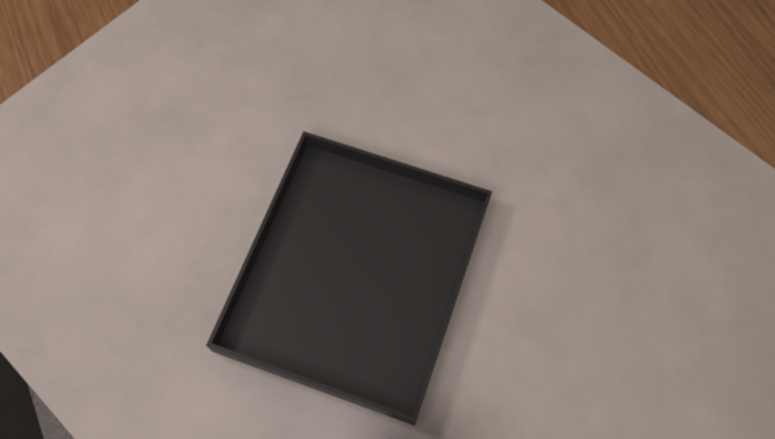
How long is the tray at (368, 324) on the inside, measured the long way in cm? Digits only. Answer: 15
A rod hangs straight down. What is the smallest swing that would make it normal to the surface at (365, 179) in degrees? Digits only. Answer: 0
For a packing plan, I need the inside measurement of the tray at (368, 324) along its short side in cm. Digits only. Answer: 13
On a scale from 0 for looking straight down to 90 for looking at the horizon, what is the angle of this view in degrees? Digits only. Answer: 22
